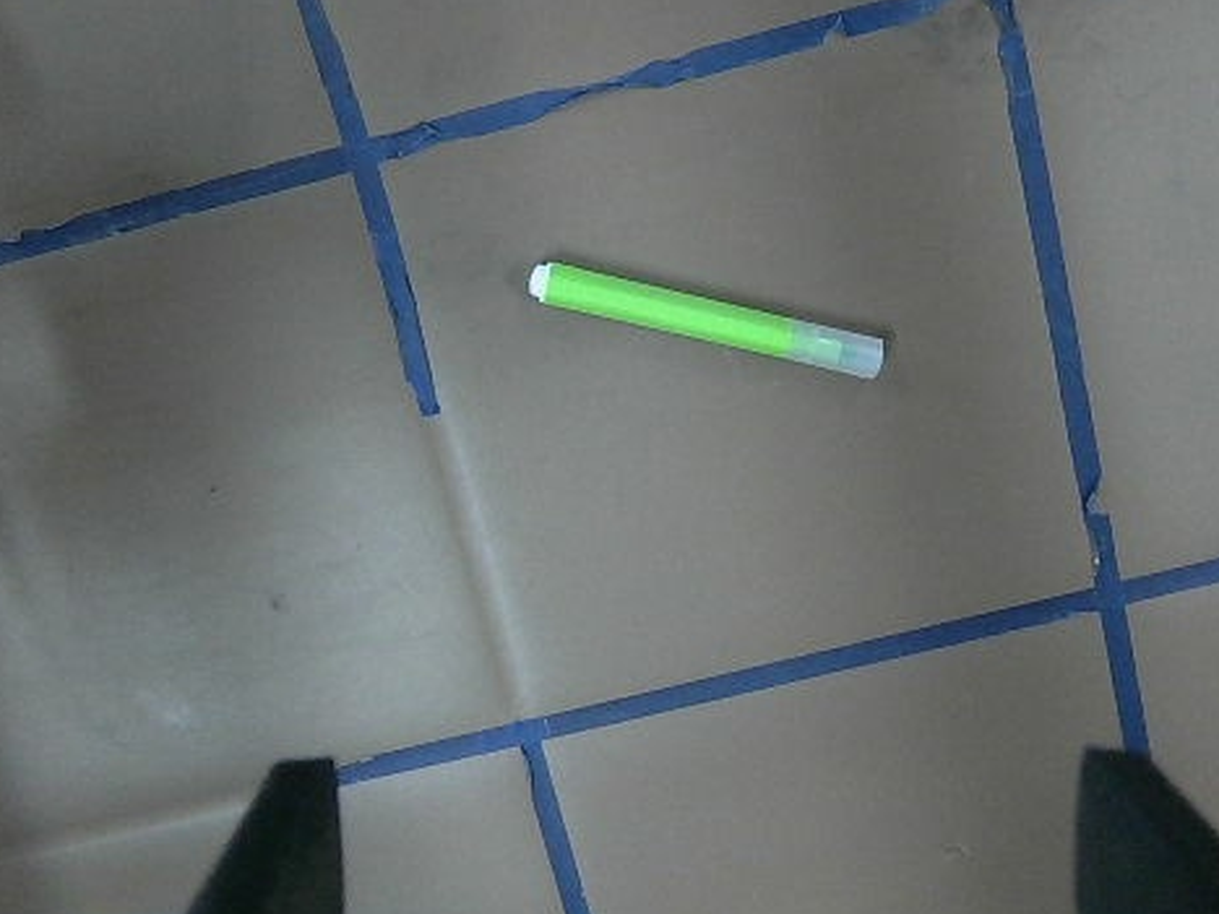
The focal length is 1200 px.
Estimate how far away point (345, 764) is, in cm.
49.3
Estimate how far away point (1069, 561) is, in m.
0.472
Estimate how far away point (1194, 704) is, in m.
0.484
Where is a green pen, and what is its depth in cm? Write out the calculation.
Location: (574, 290)
Edge pixels: (530, 278), (885, 361)
Apparent size = √((885 - 530)² + (361 - 278)²) = 365 px
Real size ≈ 13.4 cm
Distance from the camera = focal length × real size / apparent size = 1200 × 13.4 / 365 = 44.1 cm
